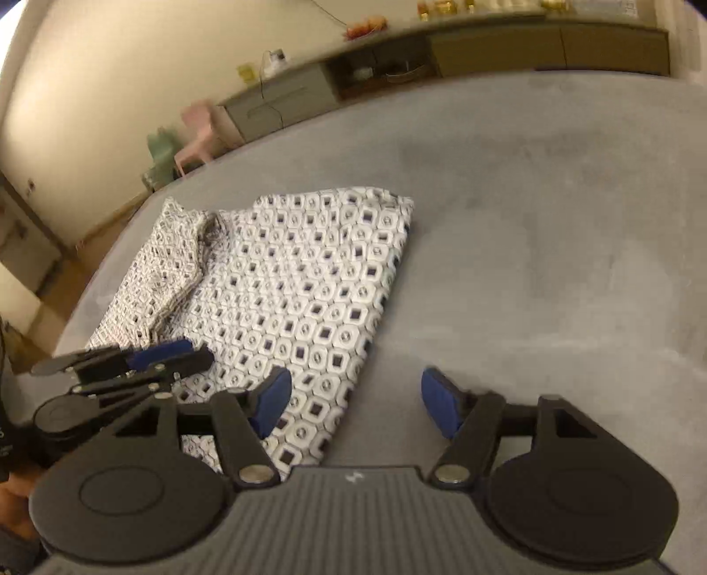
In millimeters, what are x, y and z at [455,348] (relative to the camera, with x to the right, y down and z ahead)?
(61, 26, 191)

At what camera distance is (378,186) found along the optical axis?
327 millimetres

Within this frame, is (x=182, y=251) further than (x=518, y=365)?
Yes

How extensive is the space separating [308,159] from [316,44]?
1.684m

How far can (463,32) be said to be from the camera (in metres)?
1.045

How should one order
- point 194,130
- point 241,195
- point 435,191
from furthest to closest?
point 194,130
point 241,195
point 435,191

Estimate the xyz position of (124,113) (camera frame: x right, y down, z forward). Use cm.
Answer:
(-192.7, -161.5, 193.2)

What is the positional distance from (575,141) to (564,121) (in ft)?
0.175

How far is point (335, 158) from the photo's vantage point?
40.6 centimetres

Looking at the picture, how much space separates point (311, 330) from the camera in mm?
210

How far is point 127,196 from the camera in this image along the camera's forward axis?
2737 mm

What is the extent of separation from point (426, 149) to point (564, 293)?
238 millimetres

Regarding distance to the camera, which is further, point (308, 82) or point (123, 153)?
point (123, 153)

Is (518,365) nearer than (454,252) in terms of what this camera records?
Yes

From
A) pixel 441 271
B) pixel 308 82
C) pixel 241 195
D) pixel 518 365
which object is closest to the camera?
pixel 518 365

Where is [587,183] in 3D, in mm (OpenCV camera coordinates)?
(203, -106, 220)

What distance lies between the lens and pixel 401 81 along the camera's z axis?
1.360m

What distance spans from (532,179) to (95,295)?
0.739 meters

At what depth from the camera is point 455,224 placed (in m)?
0.254

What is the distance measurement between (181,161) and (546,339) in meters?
2.449

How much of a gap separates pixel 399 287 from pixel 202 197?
1.545 ft

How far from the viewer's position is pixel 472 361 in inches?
7.13

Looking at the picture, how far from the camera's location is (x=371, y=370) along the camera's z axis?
0.201 meters
